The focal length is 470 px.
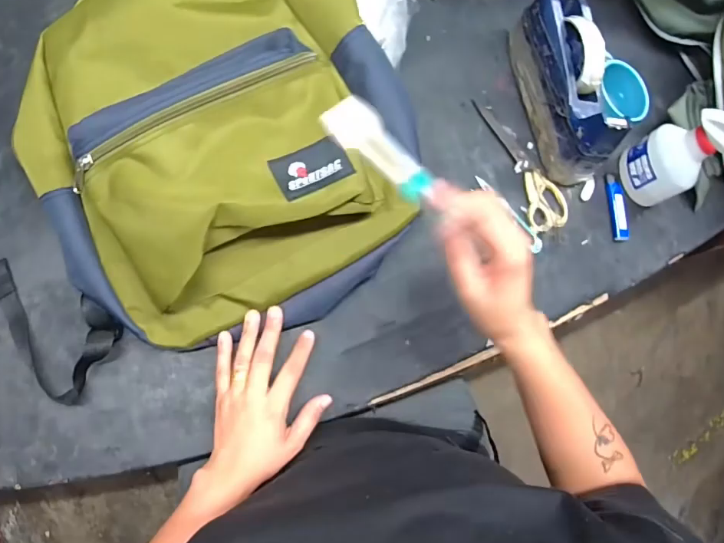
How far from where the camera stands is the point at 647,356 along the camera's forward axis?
4.529 ft

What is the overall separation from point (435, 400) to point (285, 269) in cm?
25.3

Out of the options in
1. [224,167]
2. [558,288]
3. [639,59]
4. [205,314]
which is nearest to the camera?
[224,167]

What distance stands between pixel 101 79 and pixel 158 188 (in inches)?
5.73

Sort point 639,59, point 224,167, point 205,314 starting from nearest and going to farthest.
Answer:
1. point 224,167
2. point 205,314
3. point 639,59

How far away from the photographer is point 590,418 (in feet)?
1.160

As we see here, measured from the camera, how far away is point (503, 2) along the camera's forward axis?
1.823 ft

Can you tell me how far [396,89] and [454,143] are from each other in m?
0.108

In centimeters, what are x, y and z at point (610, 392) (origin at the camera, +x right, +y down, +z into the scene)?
(87.6, 40.4, 142.6)

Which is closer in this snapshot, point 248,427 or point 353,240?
point 248,427

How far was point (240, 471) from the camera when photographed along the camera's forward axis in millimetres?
368

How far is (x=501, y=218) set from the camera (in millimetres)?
329

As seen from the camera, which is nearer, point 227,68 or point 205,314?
point 227,68

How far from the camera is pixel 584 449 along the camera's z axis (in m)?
0.346

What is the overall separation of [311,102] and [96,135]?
0.606ft

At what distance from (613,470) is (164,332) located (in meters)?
0.422

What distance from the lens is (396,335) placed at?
46.6cm

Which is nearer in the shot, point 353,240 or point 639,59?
point 353,240

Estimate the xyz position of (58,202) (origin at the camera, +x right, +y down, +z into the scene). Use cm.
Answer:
(-28.1, -6.5, 37.3)

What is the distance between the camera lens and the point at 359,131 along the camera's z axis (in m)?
0.297

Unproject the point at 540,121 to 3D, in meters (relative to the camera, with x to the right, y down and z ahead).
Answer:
(0.217, -0.168, 0.508)

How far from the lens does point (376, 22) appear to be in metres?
0.458

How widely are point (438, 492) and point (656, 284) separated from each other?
1448mm
